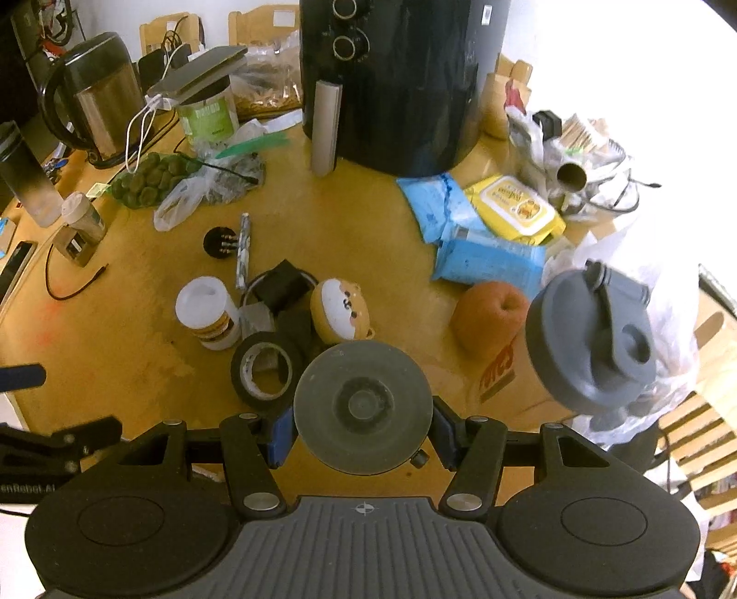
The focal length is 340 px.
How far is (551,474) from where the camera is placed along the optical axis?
6.0 cm

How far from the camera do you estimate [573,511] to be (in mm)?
47

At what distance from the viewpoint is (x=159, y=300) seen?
14.18 inches

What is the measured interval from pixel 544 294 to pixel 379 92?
0.317 meters

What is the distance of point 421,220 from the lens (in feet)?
1.325

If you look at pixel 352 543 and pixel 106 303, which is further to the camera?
pixel 106 303

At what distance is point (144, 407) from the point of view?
30.4 centimetres

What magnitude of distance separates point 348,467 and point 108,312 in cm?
40.0

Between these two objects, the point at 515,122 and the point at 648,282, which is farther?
the point at 515,122

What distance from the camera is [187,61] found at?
576 millimetres

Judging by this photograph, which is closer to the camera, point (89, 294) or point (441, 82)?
point (441, 82)

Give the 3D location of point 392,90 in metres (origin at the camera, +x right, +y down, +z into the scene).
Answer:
(0.033, -0.269, 0.339)

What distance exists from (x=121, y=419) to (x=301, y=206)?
340 millimetres

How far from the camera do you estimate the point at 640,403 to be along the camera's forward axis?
0.808 feet

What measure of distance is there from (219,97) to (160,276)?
29.2 centimetres

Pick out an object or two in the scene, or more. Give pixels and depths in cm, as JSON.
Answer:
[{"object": "orange label", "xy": [217, 329], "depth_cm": 29.9}, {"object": "grey-lidded bottle", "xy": [594, 341], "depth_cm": 15.0}, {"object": "orange fruit", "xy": [491, 318], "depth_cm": 29.6}, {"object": "black round plug", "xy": [220, 243], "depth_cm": 37.3}, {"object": "wooden table", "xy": [138, 369], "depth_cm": 32.1}, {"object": "small black box", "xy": [281, 286], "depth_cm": 33.0}]

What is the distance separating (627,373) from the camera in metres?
0.125

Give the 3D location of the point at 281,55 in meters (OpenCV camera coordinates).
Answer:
(-0.160, -0.506, 0.504)
